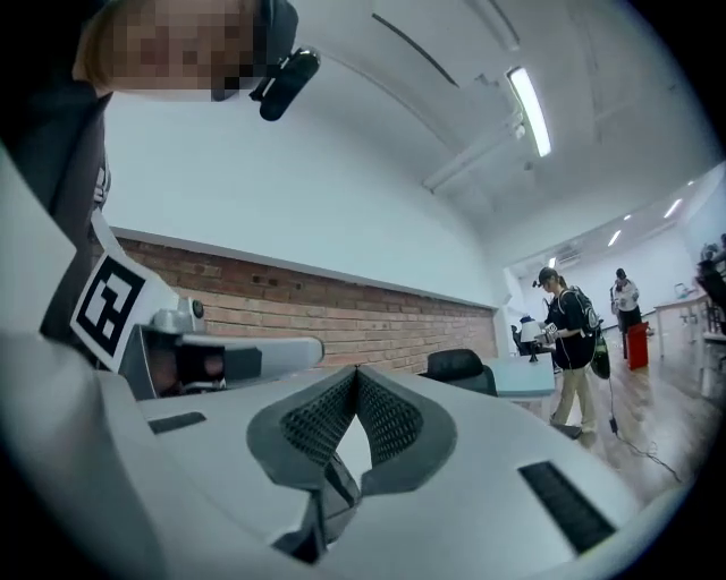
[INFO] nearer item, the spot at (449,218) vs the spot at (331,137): The spot at (331,137).
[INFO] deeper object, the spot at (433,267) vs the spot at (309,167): The spot at (433,267).
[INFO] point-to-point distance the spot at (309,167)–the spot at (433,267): 1134 mm.
